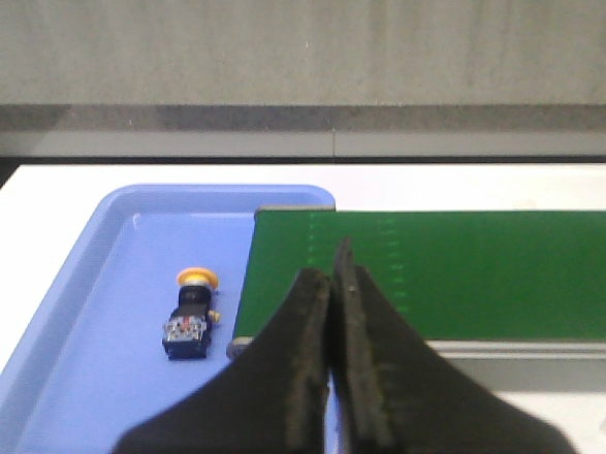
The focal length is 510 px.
Ignoring left-right and up-down, how far ahead of the fingers along the approach axis is the green conveyor belt? (Unit: meters) Format: JSON
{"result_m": 0.28}

Ignoring left-right and up-down, how far ahead of the fingers along the approach axis is the blue tray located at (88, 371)? (Unit: meters) Format: JSON
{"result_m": 0.25}

Ignoring left-right and up-down, how far ahead of the fingers along the approach axis is the yellow cap located at (193, 273)? (Unit: meters) Format: JSON
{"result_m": 0.32}

sideways offset the blue tray vs gripper
(Unit: meters) Format: JSON Use signs: + is right.
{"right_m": -0.20}

Must the end effector translate rightward to align with the green conveyor belt? Format: JSON
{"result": true}

Gripper needs to go left or right to reach the yellow cap located at (193, 273)? Format: JSON
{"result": "left"}

